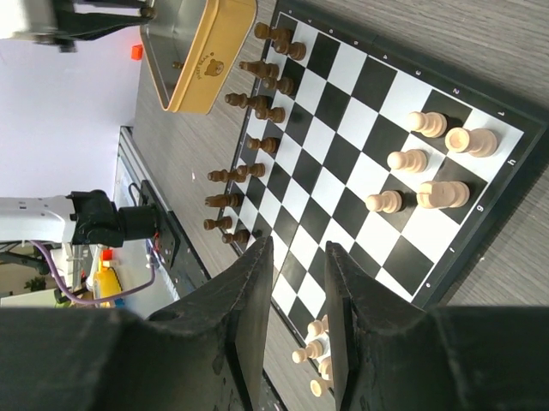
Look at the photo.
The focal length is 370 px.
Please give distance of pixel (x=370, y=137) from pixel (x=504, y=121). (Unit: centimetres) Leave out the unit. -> 9.7
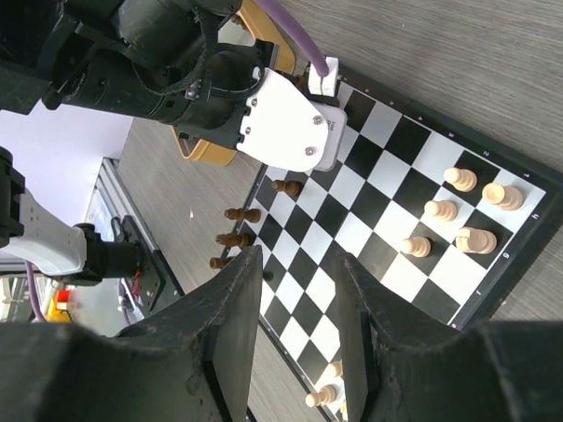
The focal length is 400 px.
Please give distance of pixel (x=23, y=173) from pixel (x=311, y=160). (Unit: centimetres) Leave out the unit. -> 81.0
